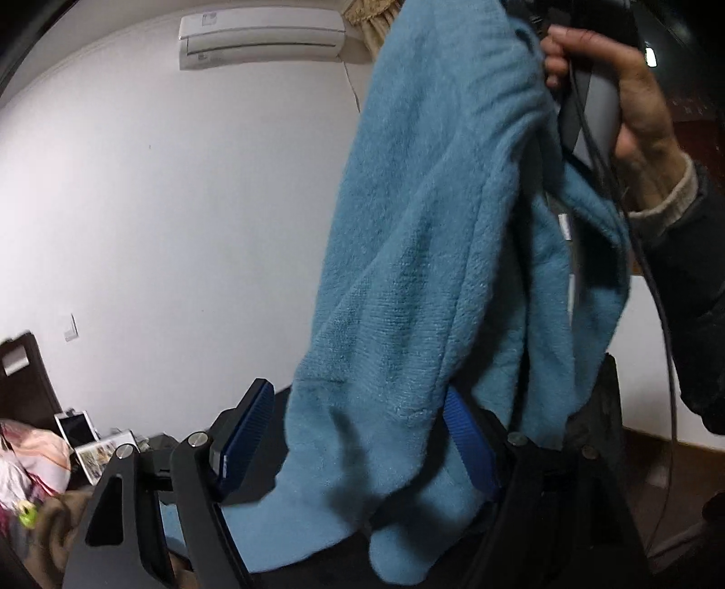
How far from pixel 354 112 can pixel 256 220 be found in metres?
0.735

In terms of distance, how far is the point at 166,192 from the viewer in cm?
80.2

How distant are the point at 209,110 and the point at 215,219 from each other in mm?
508

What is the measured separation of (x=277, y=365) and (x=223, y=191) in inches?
28.05

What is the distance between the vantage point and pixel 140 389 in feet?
2.614

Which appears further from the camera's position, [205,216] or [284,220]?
[284,220]

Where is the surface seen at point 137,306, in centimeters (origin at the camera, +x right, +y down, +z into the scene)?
(-80.9, -0.9, 79.2)

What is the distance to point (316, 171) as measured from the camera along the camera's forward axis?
1.064 m

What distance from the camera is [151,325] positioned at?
32.31 inches

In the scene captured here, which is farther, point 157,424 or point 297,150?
point 297,150

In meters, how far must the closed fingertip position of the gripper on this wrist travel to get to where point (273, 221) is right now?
1.005

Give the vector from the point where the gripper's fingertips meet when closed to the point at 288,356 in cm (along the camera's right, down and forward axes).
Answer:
(-27.1, 15.7, 94.1)

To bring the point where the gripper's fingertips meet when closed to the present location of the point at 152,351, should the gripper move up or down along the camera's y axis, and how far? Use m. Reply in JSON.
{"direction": "down", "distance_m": 0.125}

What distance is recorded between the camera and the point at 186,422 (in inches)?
34.74

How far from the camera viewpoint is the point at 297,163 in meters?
1.022

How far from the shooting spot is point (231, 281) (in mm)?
956

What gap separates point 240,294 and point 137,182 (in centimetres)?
64.2

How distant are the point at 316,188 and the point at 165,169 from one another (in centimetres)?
63.8

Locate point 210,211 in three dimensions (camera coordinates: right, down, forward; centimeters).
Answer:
(-54.8, -36.4, 89.3)

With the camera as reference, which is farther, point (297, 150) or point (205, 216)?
point (297, 150)

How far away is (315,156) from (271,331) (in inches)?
29.75

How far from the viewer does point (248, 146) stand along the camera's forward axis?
923mm

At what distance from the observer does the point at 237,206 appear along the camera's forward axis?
93.7 centimetres

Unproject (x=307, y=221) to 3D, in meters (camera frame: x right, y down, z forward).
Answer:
(-0.199, -0.350, 1.068)
